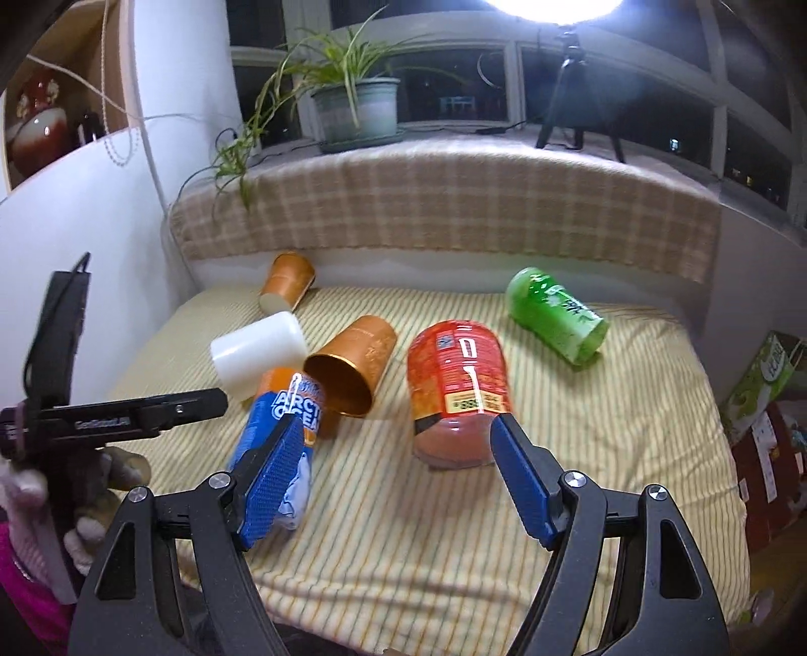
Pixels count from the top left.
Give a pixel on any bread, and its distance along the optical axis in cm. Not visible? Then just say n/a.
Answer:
n/a
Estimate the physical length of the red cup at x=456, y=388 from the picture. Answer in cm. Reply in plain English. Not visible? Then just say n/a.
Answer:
Along its longest axis, the red cup at x=456, y=388 measures 11.8 centimeters.
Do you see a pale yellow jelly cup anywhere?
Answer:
No
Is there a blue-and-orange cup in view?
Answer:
Yes
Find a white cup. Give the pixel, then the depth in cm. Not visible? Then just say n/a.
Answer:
x=257, y=347, 28.8 centimeters
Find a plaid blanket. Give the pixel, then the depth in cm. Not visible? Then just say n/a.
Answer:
x=444, y=201, 35.7 centimeters
